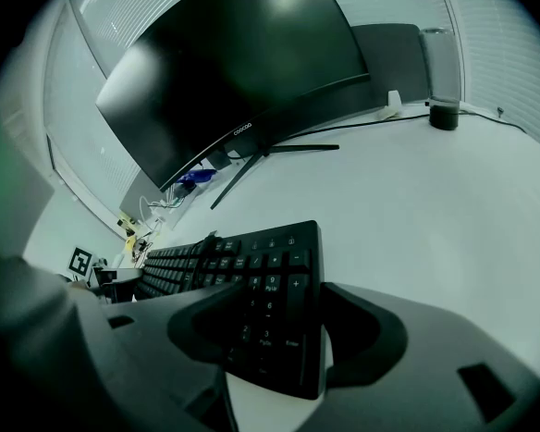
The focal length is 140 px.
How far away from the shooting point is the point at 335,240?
0.153 metres

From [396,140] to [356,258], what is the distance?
9.81 inches

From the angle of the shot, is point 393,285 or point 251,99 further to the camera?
point 251,99

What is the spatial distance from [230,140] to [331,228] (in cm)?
27.9

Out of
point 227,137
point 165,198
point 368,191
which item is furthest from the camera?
point 165,198

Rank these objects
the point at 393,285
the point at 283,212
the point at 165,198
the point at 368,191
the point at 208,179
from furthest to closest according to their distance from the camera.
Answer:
the point at 165,198 → the point at 208,179 → the point at 283,212 → the point at 368,191 → the point at 393,285

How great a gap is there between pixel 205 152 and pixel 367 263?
0.369 m

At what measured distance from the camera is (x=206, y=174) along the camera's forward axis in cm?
47.0

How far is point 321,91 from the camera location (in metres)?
0.218

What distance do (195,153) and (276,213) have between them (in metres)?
0.253

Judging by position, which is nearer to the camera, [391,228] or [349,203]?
[391,228]

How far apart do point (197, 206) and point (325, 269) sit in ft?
1.372

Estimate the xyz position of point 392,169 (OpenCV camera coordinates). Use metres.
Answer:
(0.185, -0.070, 0.161)

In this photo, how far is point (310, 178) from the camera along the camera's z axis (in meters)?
0.240

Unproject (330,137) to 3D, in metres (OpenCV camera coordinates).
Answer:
(0.145, -0.192, 0.294)

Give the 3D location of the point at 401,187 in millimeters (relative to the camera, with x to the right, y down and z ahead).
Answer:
(176, -38, 139)

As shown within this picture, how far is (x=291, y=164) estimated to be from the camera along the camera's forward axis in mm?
299

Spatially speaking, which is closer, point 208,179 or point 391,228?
point 391,228

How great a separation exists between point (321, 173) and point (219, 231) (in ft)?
0.739

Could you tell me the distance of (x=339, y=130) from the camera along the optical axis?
293 millimetres

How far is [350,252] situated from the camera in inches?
5.34

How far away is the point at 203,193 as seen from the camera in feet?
1.539

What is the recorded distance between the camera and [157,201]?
0.714 meters
